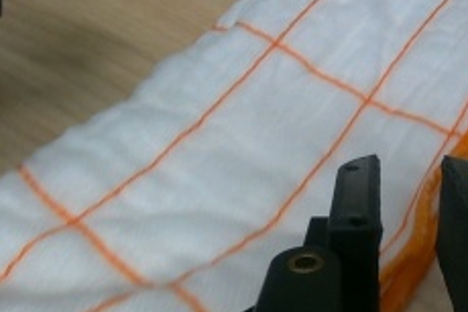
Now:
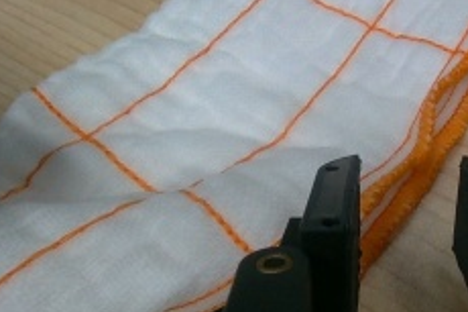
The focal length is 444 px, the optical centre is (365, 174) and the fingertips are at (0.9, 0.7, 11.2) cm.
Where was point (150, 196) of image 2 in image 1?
[138, 290]
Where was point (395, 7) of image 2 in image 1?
[391, 79]
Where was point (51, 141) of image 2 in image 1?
[36, 227]
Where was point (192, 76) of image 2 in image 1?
[183, 152]
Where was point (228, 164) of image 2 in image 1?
[220, 252]
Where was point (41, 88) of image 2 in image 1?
[27, 166]
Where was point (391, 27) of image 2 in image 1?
[387, 101]
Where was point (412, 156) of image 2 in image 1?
[407, 249]
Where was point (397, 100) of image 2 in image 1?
[393, 185]
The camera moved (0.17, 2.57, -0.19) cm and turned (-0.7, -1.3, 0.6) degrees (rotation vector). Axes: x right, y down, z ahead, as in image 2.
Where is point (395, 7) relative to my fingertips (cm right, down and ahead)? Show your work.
Match in image 1: (391, 79)
Lens distortion: small
With the camera's turn undone = (391, 79) rotated by (0.7, 1.3, -0.6) degrees = (400, 73)
Parallax in y = 73 − 7 = 66 px
Pixels from centre = 73 − 174 = -101 px
Depth = (focal length × move down − pixels from centre × move ahead) ÷ parallax = (444 × 2.57 − (-101) × (-0.19)) ÷ 66 = (1141.08 − 19.19) ÷ 66 = 1121.89 ÷ 66 = 17.0 cm
Right of the camera = (x − centre x) × depth ÷ focal length = (395 − 365) × 17.0 ÷ 444 = 1.1 cm
Down from the camera = (y − centre y) × depth ÷ focal length = (7 − 174) × 17.0 ÷ 444 = -6.4 cm
From the fingertips = (right, down, depth) − fingertips = (1.1, -6.4, 17.0) − (0.9, 0.7, 11.2) = (0.2, -7.1, 5.8) cm
Between the fingers? no
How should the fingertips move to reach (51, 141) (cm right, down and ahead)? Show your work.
Match in image 1: (36, 227)
Lens distortion: small
With the camera's turn undone = (36, 227) rotated by (0.7, 1.3, -0.6) degrees = (52, 224)
Parallax in y = 224 − 141 = 83 px
Pixels from centre = 224 − 174 = 50 px
Depth = (focal length × move down − pixels from centre × move ahead) ÷ parallax = (444 × 2.57 − 50 × (-0.19)) ÷ 83 = (1141.08 − (-9.5)) ÷ 83 = 1150.58 ÷ 83 = 13.9 cm
Right of the camera = (x − centre x) × depth ÷ focal length = (51 − 365) × 13.9 ÷ 444 = -9.8 cm
Down from the camera = (y − centre y) × depth ÷ focal length = (141 − 174) × 13.9 ÷ 444 = -1.0 cm
From the fingertips = (right, down, depth) − fingertips = (-9.8, -1.0, 13.9) − (0.9, 0.7, 11.2) = (-10.7, -1.7, 2.7) cm
Between the fingers? no
